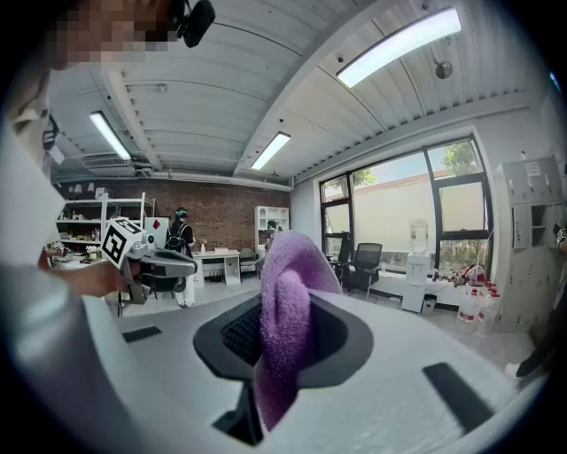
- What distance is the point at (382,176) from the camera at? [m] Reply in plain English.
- That's 2.35m.
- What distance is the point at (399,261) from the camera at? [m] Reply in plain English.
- That's 2.09m.
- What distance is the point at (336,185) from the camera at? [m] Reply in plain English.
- That's 3.40m.
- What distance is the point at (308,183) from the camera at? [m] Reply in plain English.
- That's 3.81m.
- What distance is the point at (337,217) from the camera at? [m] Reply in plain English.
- That's 3.42m.
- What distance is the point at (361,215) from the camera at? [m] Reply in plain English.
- That's 2.79m.
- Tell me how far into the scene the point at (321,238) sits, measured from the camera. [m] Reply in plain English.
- It's about 3.71m away.
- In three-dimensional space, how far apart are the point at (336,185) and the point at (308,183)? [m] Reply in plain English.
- I'd say 0.81m.
